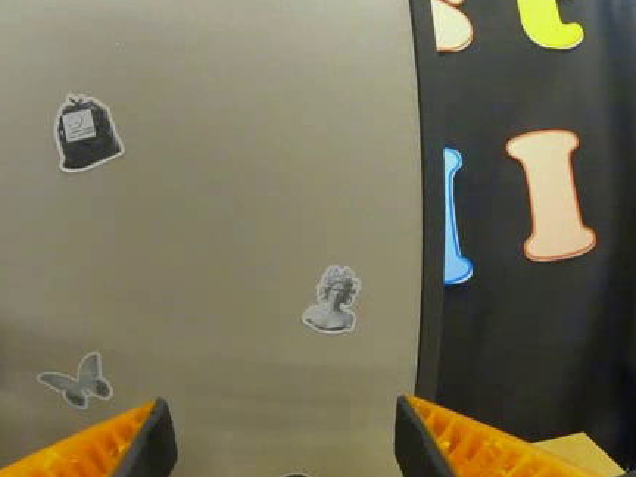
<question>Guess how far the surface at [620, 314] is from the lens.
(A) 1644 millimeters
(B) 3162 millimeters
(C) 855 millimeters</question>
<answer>C</answer>
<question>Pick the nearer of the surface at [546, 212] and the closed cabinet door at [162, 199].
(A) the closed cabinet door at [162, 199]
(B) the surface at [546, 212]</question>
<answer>A</answer>
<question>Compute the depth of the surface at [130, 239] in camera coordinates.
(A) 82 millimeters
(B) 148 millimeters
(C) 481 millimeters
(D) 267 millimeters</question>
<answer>D</answer>
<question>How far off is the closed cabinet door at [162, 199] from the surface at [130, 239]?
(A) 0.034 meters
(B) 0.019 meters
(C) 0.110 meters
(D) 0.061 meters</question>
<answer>A</answer>
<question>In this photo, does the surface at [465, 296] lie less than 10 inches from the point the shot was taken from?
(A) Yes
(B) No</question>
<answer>B</answer>
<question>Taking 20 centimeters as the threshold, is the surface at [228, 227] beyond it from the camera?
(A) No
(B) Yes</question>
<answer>B</answer>
